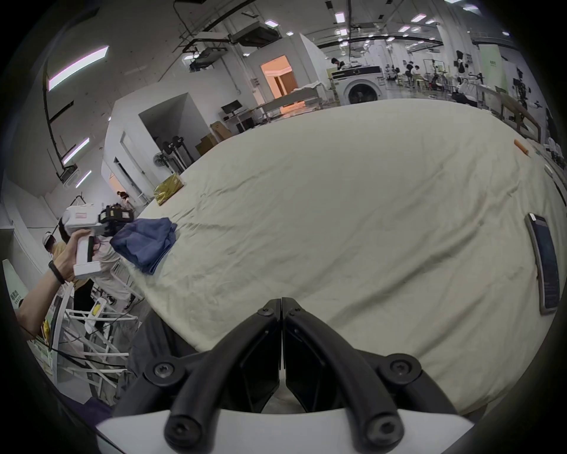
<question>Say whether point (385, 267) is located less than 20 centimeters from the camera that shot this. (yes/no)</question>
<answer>yes</answer>
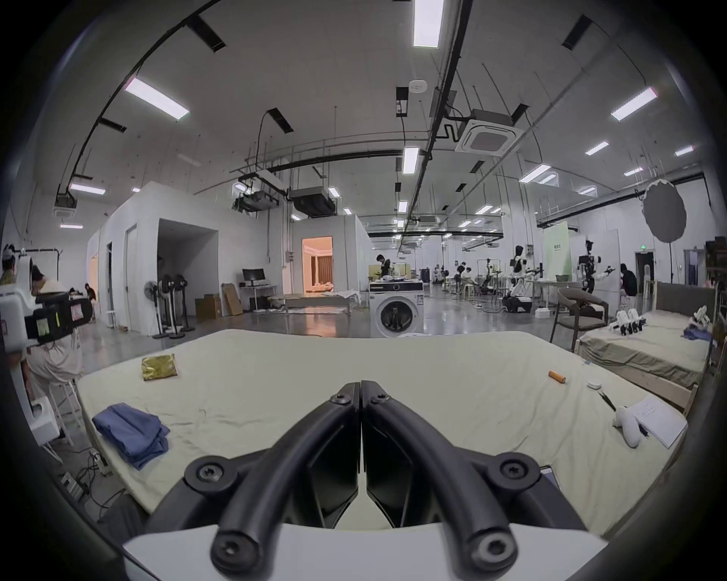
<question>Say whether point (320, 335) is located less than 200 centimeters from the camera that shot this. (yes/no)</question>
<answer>no</answer>
